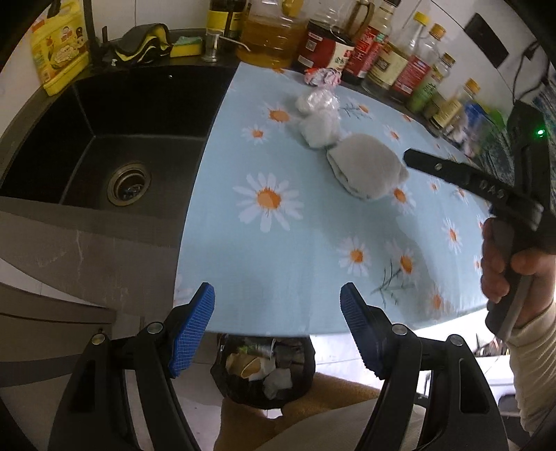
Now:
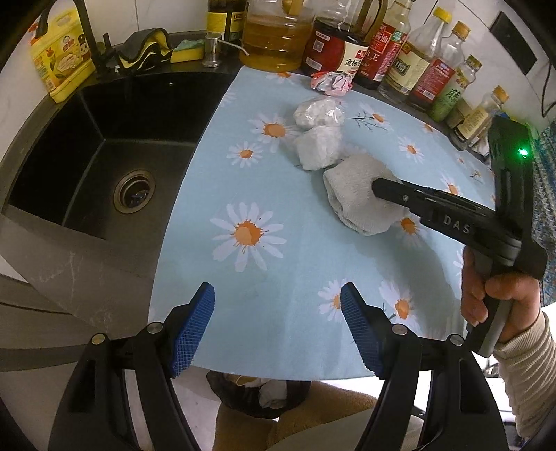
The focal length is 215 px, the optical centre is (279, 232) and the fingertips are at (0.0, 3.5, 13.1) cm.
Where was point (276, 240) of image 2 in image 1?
[294, 204]
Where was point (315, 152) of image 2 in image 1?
[322, 131]
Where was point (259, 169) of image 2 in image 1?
[271, 146]
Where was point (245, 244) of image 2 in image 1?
[268, 208]
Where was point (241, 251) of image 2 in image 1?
[265, 214]
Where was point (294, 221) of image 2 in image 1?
[308, 189]
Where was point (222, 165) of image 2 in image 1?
[237, 143]
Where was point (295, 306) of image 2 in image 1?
[319, 260]
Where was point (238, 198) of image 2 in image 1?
[256, 170]
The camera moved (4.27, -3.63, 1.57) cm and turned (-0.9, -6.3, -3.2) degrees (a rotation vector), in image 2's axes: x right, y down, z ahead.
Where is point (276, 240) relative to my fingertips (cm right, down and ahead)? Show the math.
In image 1: (294, 204)
Lens distortion: small
With the camera's turn undone = (294, 204) rotated by (0.9, 6.3, 3.2) degrees = (320, 202)
Disparity in x = 320 − 276 = 44 px
Pixels from centre = 320 − 279 = 41 px
Depth = (focal length × move right − pixels from centre × move ahead) / disparity = (215 × 4.27 − 41 × 1.57) / 44 = (918.05 − 64.37) / 44 = 853.68 / 44 = 19.4 cm
Right of the camera = (x − centre x) × depth / focal length = (276 − 279) × 19.4 / 215 = -0.3 cm
Down from the camera = (y − centre y) × depth / focal length = (240 − 232) × 19.4 / 215 = 0.7 cm
Offset = (right, down, depth) − fingertips = (-0.3, 0.7, 19.4) − (0.0, 3.5, 13.1) = (-0.3, -2.8, 6.3) cm
Between the fingers? no
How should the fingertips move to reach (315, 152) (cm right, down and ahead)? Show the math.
In image 1: (322, 131)
Lens distortion: too large to triangulate
Estimated depth ≈ 19.4 cm
Right of the camera ≈ 3.5 cm
Down from the camera ≈ -7.6 cm
Offset = (right, down, depth) − fingertips = (3.5, -7.6, 19.4) − (0.0, 3.5, 13.1) = (3.5, -11.1, 6.3) cm
Between the fingers? no
